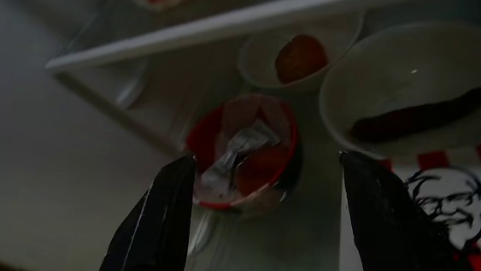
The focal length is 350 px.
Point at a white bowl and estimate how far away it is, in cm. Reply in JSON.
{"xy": [337, 32], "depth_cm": 41.8}
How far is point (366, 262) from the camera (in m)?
0.09
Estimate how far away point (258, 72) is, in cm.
43.7
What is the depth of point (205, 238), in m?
0.38
